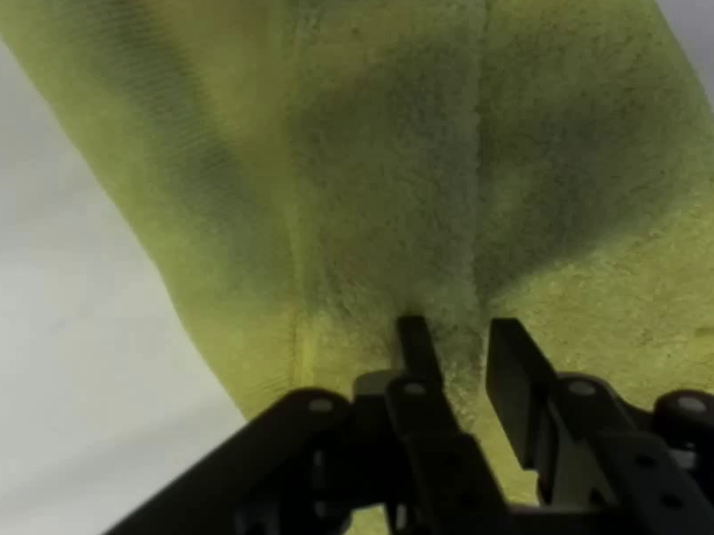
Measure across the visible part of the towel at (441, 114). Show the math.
Physical size ~ 14.4 cm
Edge pixels: (157, 268), (653, 0)
Size in the image = sqrt((653 - 157)**2 + (268 - 0)**2) = 564 px
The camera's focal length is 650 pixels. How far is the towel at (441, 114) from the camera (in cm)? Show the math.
Distance = focal length * physical size / size in the image = 650 * 14.4 / 564 = 16.6 cm
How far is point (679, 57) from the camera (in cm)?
16.2
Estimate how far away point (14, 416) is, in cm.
20.5
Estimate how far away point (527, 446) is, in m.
0.143
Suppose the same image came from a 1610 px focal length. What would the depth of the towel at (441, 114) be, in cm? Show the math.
Distance = focal length * physical size / size in the image = 1610 * 14.4 / 564 = 41.1 cm
